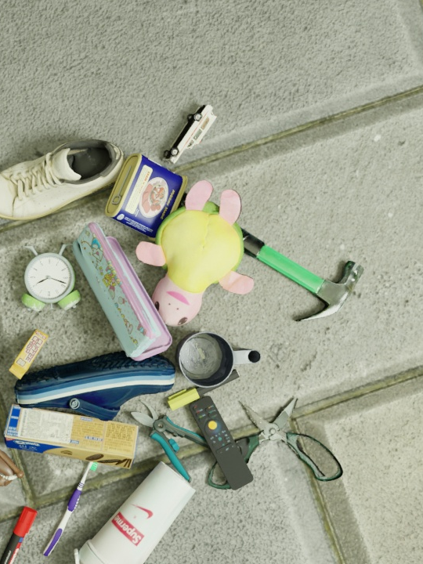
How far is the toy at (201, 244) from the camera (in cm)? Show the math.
Edges: (136, 254), (241, 202)
Physical span across the view ≈ 18.4 cm
Span in pixels = √((241 - 136)² + (254 - 202)²) = 117 px
Focal length ≈ 720 px
Distance = focal length · physical span / span in pixels = 720 · 18.4 / 117 = 113.2 cm
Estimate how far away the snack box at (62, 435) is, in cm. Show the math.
Edges: (5, 424), (135, 447)
Physical span across the view ≈ 20.9 cm
Span in pixels = √((135 - 5)² + (447 - 424)²) = 132 px
Distance = focal length · physical span / span in pixels = 720 · 20.9 / 132 = 114.0 cm
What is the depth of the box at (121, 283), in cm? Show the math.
Edges: (86, 226), (154, 355)
Physical span across the view ≈ 22.2 cm
Span in pixels = √((154 - 86)² + (355 - 226)²) = 146 px
Distance = focal length · physical span / span in pixels = 720 · 22.2 / 146 = 109.5 cm
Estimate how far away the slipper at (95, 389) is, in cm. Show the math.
Edges: (18, 404), (174, 366)
Physical span across the view ≈ 25.2 cm
Span in pixels = √((174 - 18)² + (404 - 366)²) = 161 px
Distance = focal length · physical span / span in pixels = 720 · 25.2 / 161 = 112.7 cm
